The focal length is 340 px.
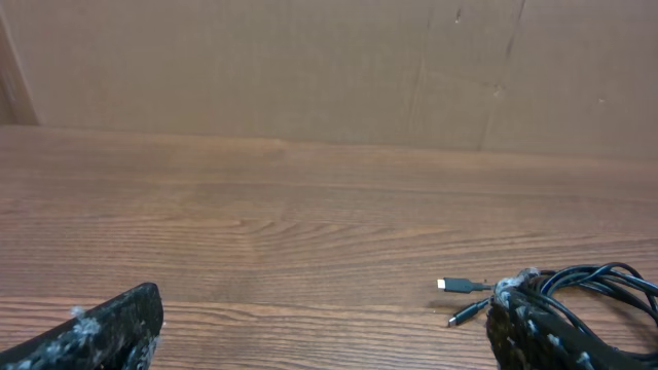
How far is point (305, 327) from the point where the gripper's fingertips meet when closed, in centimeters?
20.4

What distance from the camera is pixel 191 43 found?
53.2cm

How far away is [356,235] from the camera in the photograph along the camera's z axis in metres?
0.390

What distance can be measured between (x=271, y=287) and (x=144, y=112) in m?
0.447

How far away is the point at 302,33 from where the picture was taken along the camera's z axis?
20.81 inches

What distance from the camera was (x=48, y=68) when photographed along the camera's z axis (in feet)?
1.795

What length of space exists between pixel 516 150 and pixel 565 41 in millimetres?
196

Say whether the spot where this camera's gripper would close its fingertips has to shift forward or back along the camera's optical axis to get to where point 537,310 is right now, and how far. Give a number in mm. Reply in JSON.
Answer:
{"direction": "back", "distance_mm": 18}

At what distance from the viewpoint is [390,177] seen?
0.519 m

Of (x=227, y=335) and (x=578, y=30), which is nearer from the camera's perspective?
(x=227, y=335)

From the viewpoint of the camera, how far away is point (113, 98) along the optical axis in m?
0.575

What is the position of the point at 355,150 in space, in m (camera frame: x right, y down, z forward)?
(0.045, -0.064, 0.595)

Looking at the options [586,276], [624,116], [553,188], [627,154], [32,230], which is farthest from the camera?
[627,154]

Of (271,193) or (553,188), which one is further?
(553,188)

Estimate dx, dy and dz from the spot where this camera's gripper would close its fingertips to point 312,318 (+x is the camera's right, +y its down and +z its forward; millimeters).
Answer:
(-15, 80, 193)

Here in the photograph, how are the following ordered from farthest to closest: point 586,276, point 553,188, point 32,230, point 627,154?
point 627,154
point 553,188
point 32,230
point 586,276

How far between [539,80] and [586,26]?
0.100m

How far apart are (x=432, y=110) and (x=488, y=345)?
0.420 metres

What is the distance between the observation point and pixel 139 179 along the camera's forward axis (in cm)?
46.7

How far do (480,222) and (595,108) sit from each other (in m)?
0.384

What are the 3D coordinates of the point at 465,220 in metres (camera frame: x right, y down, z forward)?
(0.175, 0.044, 0.431)

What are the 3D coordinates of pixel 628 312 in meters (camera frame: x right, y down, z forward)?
(0.283, 0.120, 0.314)

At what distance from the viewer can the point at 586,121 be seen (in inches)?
24.11

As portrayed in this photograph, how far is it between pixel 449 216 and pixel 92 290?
400mm

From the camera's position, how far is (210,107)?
585 millimetres

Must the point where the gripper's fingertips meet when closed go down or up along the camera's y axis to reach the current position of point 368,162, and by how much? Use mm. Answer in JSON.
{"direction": "up", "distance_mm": 73}
